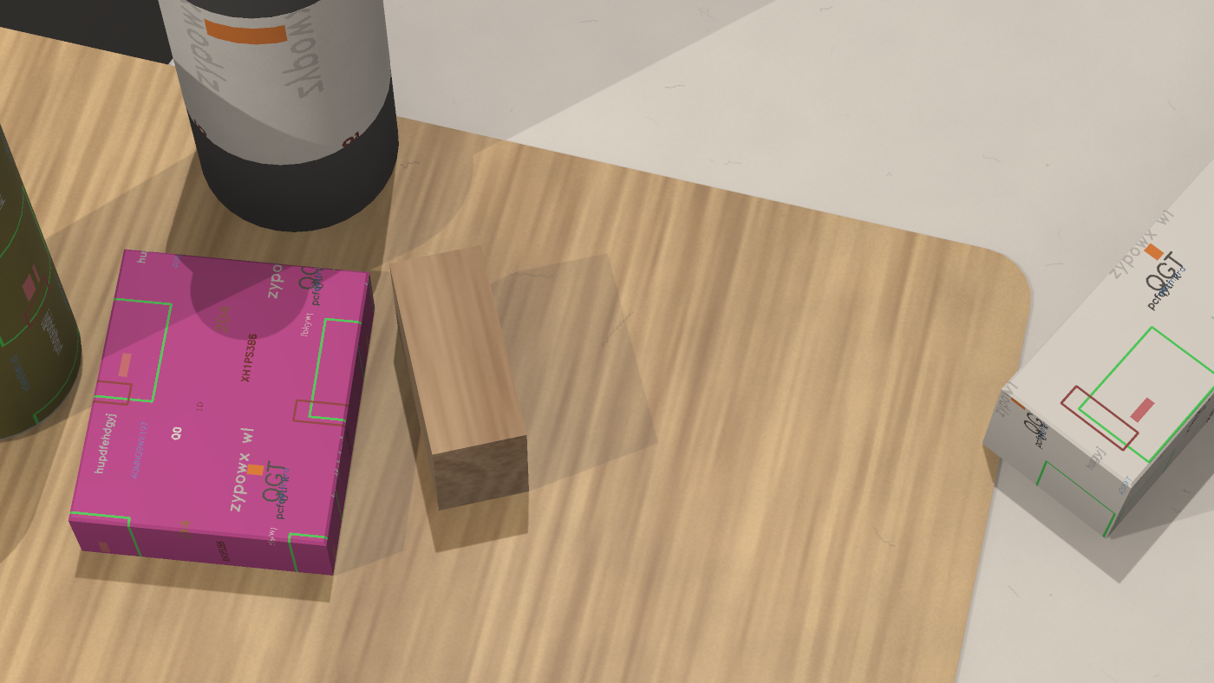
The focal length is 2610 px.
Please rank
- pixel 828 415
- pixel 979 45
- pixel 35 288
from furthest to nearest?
1. pixel 979 45
2. pixel 828 415
3. pixel 35 288

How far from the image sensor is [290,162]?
28.97 inches

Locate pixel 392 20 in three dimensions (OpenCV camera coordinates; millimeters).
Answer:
(-66, -99, 807)

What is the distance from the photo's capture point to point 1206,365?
715 millimetres

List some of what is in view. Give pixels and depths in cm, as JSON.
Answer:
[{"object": "block", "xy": [460, 377], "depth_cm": 70.9}]

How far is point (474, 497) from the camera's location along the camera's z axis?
2.402 ft

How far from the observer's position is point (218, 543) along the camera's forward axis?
2.333ft

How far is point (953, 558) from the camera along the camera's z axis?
730 mm

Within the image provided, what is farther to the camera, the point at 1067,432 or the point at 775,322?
the point at 775,322

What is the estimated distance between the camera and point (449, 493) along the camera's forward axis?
2.379 ft

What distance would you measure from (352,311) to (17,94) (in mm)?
139

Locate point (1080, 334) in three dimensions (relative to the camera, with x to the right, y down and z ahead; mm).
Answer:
(130, -2, 718)

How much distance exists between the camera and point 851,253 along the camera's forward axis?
77.2 cm

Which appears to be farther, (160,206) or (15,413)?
(160,206)

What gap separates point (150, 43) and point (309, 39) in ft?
3.07

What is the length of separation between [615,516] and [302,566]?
0.09 meters

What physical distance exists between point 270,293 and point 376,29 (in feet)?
0.27

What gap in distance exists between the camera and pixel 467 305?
0.72 meters
